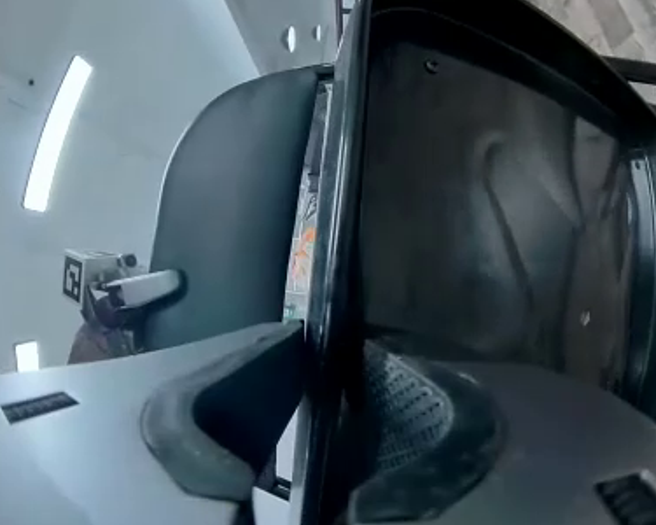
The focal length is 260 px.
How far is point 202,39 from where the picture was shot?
2.293 metres

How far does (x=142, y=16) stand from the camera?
1.794 meters

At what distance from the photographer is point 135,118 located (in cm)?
258.7

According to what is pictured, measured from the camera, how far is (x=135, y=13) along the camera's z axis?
5.644 feet

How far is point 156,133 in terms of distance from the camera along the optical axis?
3.023m

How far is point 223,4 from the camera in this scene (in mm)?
1762

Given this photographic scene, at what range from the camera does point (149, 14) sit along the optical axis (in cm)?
179.2

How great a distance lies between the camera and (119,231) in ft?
9.472
